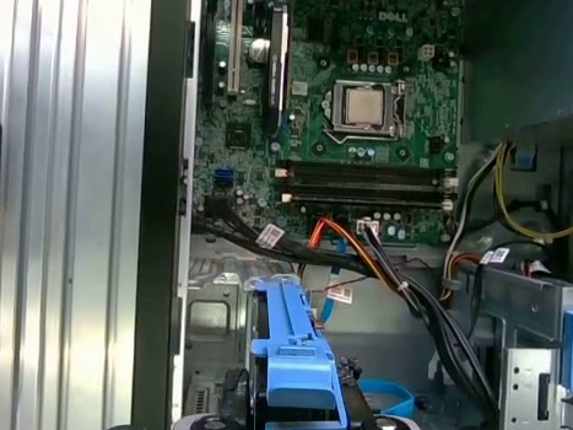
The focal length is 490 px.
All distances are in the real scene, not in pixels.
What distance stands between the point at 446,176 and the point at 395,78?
9.7 cm

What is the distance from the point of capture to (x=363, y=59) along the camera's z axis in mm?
428

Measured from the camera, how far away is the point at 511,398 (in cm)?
29.8

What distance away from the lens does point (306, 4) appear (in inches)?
16.62

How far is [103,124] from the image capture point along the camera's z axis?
0.418 meters

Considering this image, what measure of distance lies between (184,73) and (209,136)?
0.504 ft

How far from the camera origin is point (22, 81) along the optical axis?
40.9 centimetres

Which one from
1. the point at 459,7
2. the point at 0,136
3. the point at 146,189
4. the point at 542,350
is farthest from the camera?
the point at 459,7

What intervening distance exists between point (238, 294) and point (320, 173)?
12.8 centimetres

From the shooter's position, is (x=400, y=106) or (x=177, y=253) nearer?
(x=177, y=253)

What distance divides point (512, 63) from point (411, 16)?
0.104 m

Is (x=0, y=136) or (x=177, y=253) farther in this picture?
(x=0, y=136)

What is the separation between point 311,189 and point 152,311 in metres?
0.198

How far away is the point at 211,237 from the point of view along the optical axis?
0.424m

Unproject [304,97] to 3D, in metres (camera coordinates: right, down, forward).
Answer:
(0.016, -0.102, 0.423)

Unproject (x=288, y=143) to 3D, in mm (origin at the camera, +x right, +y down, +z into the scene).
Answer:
(2, -62, 421)

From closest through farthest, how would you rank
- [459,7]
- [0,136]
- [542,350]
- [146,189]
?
[146,189]
[542,350]
[0,136]
[459,7]

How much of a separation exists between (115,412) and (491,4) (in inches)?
18.77

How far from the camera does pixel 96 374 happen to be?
1.393 feet

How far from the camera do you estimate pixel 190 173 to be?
10.45 inches

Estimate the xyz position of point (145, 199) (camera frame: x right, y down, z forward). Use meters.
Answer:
(-0.075, -0.008, 0.256)

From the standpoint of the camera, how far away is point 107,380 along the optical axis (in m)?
0.426

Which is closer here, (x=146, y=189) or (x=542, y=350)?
(x=146, y=189)
